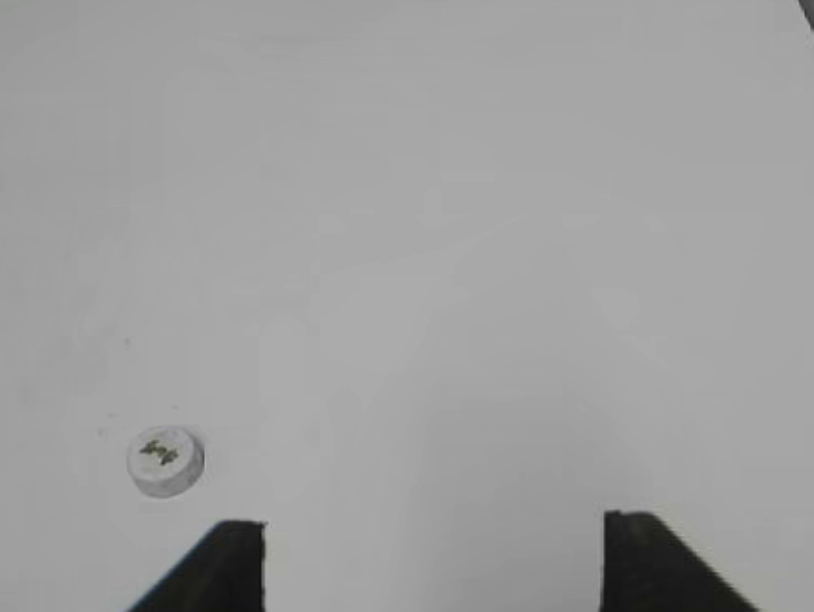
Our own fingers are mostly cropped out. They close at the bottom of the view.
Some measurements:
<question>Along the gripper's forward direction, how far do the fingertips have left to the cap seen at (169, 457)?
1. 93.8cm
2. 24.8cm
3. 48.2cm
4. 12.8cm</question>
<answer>2</answer>
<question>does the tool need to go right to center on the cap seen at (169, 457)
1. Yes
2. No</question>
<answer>2</answer>
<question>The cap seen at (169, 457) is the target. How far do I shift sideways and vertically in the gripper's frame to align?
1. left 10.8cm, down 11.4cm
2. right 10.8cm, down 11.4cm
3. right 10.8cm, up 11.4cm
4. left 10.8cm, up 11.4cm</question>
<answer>1</answer>
